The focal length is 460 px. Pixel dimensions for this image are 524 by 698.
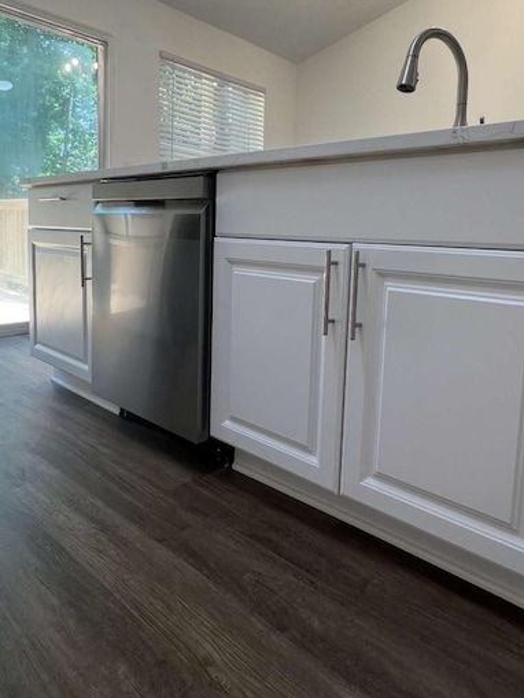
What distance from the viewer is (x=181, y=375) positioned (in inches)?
55.5

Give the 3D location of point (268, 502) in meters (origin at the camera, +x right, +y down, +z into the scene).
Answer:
(0.02, 0.39, 1.31)

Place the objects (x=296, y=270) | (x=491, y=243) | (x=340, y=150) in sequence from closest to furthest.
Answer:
(x=491, y=243)
(x=340, y=150)
(x=296, y=270)

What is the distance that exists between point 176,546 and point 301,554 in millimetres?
280

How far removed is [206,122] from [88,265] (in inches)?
104

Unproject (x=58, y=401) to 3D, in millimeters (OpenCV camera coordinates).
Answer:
(-809, 183, 1991)

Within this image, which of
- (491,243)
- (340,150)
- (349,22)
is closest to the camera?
(491,243)

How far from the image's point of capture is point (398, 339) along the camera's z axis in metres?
0.92

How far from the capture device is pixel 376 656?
86 cm

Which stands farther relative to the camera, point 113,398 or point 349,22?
point 349,22

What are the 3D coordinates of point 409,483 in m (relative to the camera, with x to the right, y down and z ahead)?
(0.31, 0.26, 0.98)

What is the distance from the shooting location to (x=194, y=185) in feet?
4.06

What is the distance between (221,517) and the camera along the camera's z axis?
1241 mm

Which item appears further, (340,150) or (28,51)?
(28,51)

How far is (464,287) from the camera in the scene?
815 mm

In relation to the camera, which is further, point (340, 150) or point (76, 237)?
point (76, 237)

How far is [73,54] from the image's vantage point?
2943 millimetres

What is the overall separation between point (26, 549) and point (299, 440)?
636mm

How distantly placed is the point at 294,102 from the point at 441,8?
1611 millimetres

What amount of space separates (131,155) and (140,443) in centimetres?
250

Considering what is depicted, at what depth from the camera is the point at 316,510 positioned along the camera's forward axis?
4.17ft

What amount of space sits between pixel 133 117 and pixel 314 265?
9.47 feet

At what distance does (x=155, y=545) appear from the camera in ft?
3.75
